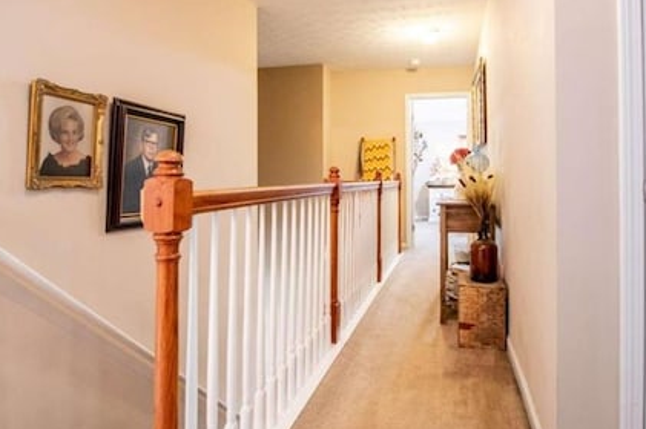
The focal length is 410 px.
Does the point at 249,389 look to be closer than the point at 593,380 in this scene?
No

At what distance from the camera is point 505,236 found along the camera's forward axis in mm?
2434

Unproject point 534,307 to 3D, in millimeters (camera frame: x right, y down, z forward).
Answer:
(857, 369, 1612)

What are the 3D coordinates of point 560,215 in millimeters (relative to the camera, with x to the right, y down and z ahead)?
(736, 1, 1199)

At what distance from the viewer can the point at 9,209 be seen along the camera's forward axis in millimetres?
1931

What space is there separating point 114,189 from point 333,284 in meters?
1.34

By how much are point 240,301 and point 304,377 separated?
1.47 meters

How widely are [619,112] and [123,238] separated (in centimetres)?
247

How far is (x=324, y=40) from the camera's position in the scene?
476 cm

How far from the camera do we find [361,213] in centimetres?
327

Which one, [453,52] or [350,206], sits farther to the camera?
[453,52]

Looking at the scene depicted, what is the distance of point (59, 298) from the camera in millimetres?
1972

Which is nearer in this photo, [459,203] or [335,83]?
[459,203]

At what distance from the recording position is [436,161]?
10.2 metres

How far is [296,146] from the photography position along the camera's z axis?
5.93 metres

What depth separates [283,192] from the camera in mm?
1751

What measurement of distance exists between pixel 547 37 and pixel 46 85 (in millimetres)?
2134

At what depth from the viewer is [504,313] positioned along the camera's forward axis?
2421mm

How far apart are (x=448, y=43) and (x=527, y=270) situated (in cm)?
375

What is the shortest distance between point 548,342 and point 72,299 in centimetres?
197

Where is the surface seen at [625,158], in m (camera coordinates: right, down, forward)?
(0.90, -0.16, 1.11)

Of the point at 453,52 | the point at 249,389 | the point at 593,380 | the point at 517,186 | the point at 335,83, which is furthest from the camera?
the point at 335,83

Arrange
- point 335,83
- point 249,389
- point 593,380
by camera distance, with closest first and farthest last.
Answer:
point 593,380 → point 249,389 → point 335,83
